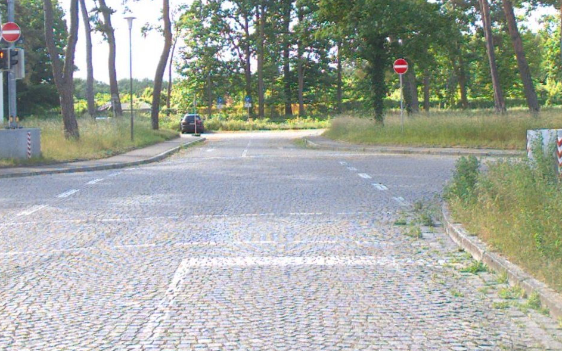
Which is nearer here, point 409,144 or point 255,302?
point 255,302

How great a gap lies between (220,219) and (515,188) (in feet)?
14.9

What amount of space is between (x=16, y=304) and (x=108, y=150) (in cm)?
2814

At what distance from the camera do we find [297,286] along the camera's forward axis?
8.44m

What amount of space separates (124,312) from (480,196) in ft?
19.0

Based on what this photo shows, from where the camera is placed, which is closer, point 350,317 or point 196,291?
point 350,317

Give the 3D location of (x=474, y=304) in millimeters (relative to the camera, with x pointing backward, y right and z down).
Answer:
(-7757, 1543, 977)

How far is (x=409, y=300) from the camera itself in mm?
7886

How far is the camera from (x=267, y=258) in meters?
10.0

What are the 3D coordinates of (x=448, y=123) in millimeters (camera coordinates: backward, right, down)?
(-36720, 6396, -1919)

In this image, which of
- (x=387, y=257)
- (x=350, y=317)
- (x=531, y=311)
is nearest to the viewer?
(x=350, y=317)

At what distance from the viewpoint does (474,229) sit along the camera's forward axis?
11060 millimetres

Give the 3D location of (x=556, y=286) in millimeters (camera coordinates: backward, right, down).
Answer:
(-8016, 2282, 870)

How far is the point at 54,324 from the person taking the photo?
7.32 metres

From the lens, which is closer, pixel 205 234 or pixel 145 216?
pixel 205 234

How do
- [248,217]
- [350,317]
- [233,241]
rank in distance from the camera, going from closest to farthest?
[350,317] < [233,241] < [248,217]

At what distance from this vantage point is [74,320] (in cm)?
725

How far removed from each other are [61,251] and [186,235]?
1667mm

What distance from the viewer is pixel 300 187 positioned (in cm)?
1889

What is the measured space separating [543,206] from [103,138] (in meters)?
28.4

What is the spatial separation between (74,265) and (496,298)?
431 cm

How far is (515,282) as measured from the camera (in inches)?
344

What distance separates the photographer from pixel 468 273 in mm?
9348
